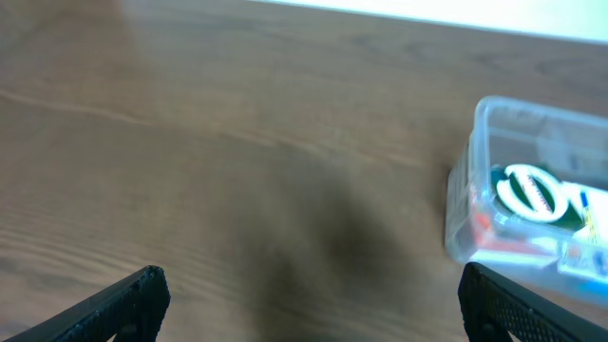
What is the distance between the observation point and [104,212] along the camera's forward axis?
310mm

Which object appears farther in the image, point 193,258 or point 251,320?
point 193,258

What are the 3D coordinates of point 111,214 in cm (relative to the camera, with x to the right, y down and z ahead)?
(-19.7, 4.3, 31.0)

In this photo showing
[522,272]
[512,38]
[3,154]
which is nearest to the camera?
[522,272]

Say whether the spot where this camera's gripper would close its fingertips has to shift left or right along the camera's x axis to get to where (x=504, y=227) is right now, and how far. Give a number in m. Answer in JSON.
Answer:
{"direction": "right", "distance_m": 0.145}

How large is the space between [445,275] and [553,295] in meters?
0.095

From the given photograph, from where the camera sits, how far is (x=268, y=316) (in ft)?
0.845

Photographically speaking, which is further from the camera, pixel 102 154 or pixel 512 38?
pixel 512 38

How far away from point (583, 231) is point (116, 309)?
14.15 inches

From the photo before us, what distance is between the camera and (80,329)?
0.203 feet

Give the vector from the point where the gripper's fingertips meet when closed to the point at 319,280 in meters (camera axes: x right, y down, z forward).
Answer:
(0.013, 0.064, 0.181)

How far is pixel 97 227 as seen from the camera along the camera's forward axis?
0.985ft

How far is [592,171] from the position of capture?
0.989 ft

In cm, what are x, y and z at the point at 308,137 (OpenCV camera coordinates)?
(0.2, -4.2, 37.6)

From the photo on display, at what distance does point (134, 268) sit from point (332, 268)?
181 mm

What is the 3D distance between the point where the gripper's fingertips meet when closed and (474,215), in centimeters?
18.8

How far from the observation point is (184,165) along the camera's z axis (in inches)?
13.65

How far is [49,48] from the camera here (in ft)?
1.544

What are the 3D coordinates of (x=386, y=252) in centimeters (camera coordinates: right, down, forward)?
(7.6, 7.6, 29.2)

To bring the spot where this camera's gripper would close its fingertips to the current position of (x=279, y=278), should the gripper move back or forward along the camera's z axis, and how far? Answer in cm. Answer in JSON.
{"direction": "forward", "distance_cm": 18.1}

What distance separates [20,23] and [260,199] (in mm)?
543

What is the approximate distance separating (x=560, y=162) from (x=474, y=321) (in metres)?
0.303

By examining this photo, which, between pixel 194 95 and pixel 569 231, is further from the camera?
pixel 194 95

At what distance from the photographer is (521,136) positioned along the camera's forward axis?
0.292 m

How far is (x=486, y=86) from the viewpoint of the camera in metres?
0.440

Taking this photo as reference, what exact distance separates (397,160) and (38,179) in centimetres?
39.9

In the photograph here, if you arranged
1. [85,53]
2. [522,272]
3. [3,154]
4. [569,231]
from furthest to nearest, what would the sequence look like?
[85,53] > [3,154] > [522,272] > [569,231]
